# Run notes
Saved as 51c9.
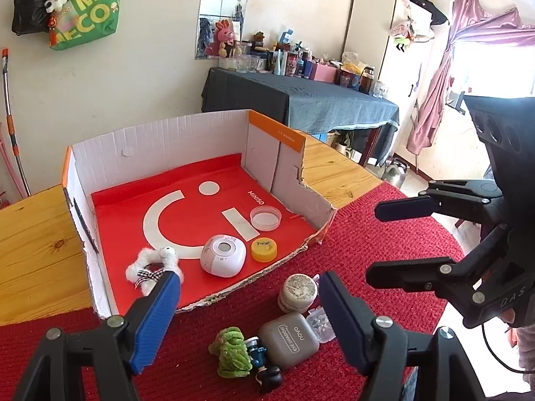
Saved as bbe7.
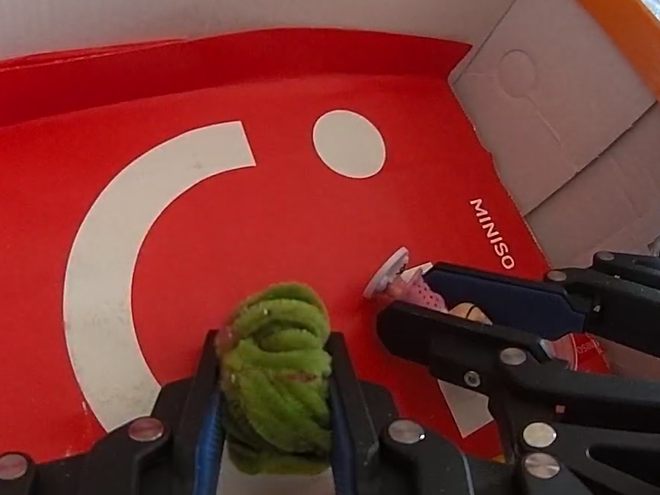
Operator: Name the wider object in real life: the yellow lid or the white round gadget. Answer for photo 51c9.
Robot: The white round gadget.
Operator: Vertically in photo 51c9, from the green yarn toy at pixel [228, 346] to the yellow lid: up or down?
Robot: Up.
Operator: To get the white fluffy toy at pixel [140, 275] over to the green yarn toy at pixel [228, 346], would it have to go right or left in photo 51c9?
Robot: Right.
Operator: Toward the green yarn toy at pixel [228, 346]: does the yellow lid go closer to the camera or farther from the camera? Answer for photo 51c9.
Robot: Closer.
